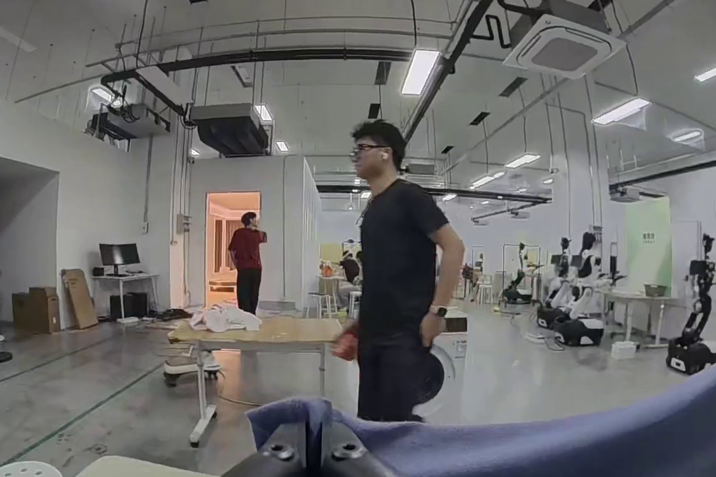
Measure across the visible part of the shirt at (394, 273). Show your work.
Real size: about 63.9 cm
Edges: (382, 337), (412, 183)
Size in the image = sqrt((412 - 382)^2 + (337 - 183)^2) = 157 px
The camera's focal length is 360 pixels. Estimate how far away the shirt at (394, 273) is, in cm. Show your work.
Depth = focal length * real size / size in the image = 360 * 63.9 / 157 = 146.5 cm
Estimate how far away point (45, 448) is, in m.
1.624
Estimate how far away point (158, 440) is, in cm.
200.7
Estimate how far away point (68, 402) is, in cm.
233.4
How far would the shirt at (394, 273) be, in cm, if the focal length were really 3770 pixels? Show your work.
Depth = focal length * real size / size in the image = 3770 * 63.9 / 157 = 1534.4 cm
